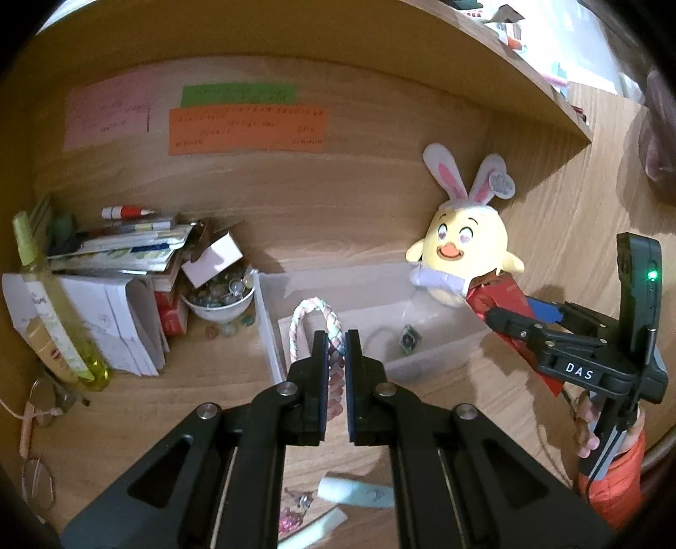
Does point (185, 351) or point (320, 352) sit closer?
point (320, 352)

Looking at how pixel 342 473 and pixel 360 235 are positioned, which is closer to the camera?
pixel 342 473

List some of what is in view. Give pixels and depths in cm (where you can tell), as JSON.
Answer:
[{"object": "pale tube", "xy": [355, 494], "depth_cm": 16.2}, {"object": "clear bin", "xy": [271, 338]}, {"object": "small pink trinket", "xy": [292, 515]}]

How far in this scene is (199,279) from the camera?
0.917ft

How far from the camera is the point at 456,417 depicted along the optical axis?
6.4 centimetres

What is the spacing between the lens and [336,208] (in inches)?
15.33

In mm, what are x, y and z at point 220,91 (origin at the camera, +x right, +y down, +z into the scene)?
(-142, -221, 235)

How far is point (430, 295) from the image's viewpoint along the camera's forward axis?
38.7 cm

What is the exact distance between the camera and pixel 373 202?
0.41 m

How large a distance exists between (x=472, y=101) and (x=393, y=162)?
7.67 inches

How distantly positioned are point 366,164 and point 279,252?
0.621 feet

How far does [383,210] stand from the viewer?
1.378 feet

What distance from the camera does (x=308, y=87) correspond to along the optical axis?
270mm

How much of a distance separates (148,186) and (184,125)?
93mm

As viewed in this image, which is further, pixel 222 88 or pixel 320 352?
pixel 222 88

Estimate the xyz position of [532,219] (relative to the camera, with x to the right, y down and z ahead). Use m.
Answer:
(0.327, -0.090, 0.341)

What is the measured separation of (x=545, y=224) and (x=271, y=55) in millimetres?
466

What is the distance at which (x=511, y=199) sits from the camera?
37.5 centimetres
